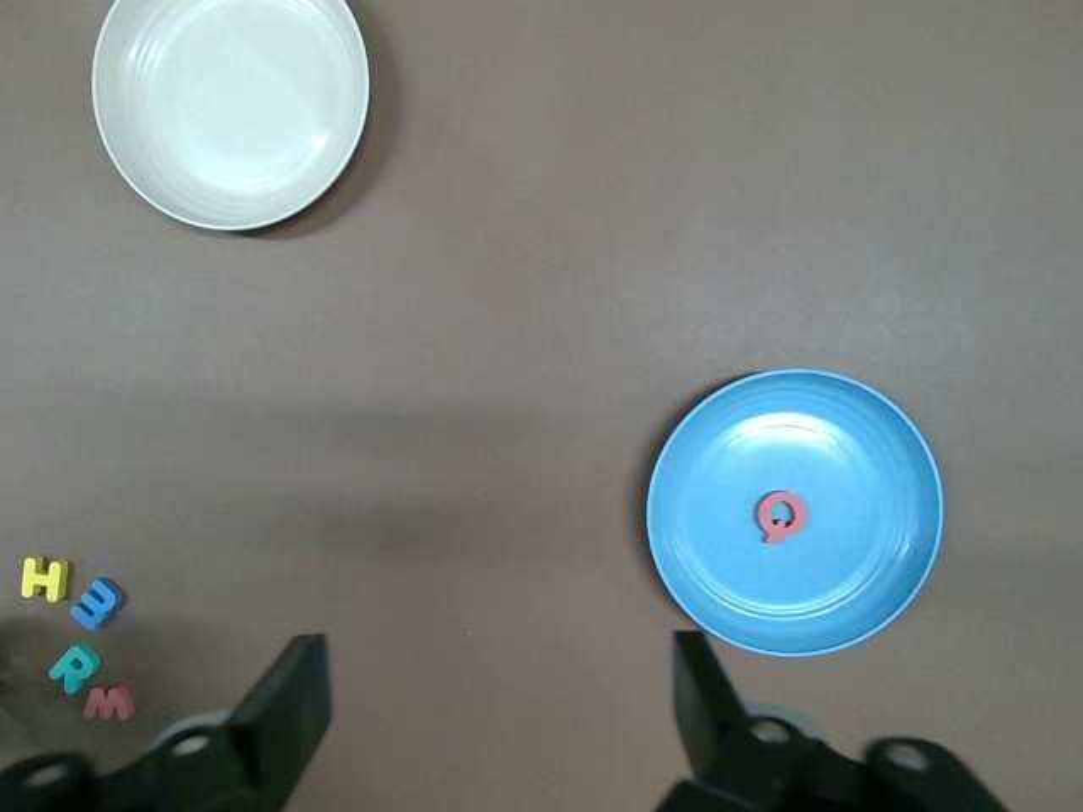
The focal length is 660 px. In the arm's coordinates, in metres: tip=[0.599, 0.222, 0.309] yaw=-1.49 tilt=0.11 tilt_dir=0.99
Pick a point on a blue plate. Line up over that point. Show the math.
Blue plate: at (806, 570)
Going straight down, the gripper lands at: (565, 471)
Error right in the picture ≈ 0.169 m
Error up in the picture ≈ -0.070 m
Picture right, in the arm's axes = (cos(yaw), sin(yaw)) = (cos(-1.49), sin(-1.49)) = (0.081, -0.997)
Picture up, in the arm's axes = (-sin(yaw), cos(yaw)) = (0.997, 0.081)
Move = error right × picture right + error up × picture up = 0.169 × (0.081, -0.997) + (-0.070) × (0.997, 0.081) = (-0.056, -0.174) m
New position = tip + move = (0.599, 0.222) + (-0.056, -0.174) = (0.543, 0.048) m
Length of the move = √((-0.056)² + (-0.174)²) = 0.183 m
Lined up before the move (within 0.02 m)? 0.183 ≥ 0.02, so no
